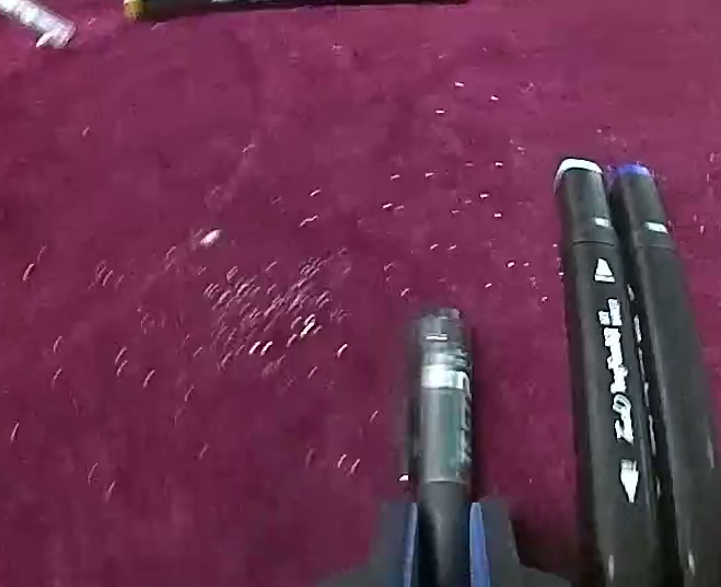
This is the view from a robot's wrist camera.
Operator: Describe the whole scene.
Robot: A gripper with dark jaws and blue inner edges is at the bottom, around a dark marker-like object. Two black markers lie side by side on the right, on a maroon surface scattered with small pale specks. Parts of other objects show along the top edge.
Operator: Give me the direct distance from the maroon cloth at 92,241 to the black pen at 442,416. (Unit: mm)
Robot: 114 mm.
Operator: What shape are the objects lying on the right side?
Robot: They are long and slender, like sticks.
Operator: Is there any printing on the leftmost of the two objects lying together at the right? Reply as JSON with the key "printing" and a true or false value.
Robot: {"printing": true}
